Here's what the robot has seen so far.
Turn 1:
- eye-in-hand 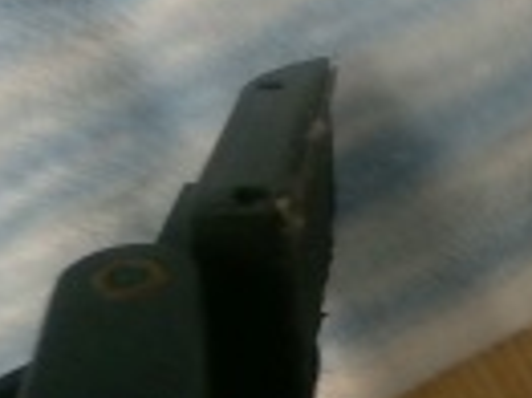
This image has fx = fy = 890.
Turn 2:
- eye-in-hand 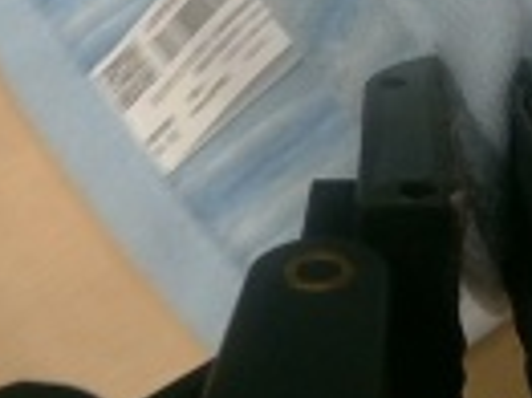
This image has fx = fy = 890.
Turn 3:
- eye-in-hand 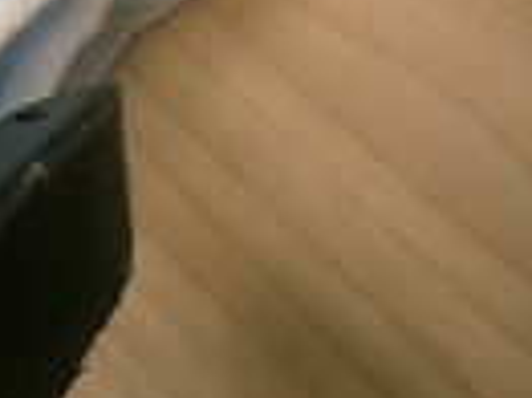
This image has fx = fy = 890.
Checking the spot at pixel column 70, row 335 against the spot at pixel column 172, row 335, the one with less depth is the spot at pixel column 70, row 335.
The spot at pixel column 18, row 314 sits 7.6 cm from the camera.
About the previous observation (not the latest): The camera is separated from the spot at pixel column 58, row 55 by 18.1 cm.
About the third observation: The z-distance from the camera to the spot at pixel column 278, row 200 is 12.7 cm.
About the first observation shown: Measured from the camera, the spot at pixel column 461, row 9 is 11.2 cm away.
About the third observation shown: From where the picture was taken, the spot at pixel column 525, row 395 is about 11.2 cm away.
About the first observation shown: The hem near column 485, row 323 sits 11.9 cm from the camera.
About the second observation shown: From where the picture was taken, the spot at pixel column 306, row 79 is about 16.5 cm away.
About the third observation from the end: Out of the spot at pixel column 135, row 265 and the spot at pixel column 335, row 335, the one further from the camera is the spot at pixel column 335, row 335.
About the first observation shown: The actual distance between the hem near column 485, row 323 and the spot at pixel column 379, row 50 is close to 3.9 cm.
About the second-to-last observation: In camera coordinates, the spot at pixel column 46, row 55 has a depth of 18.1 cm.
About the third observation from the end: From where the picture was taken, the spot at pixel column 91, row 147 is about 12.1 cm away.
